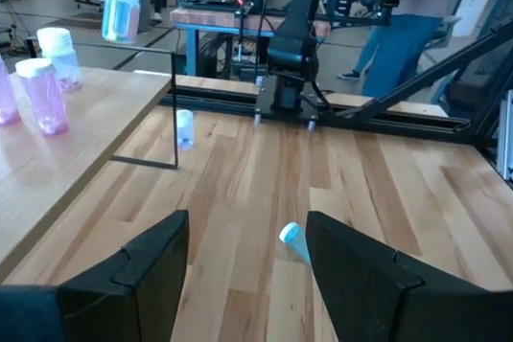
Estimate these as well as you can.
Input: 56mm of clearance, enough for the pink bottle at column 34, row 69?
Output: yes
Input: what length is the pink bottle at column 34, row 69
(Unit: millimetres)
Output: 64mm
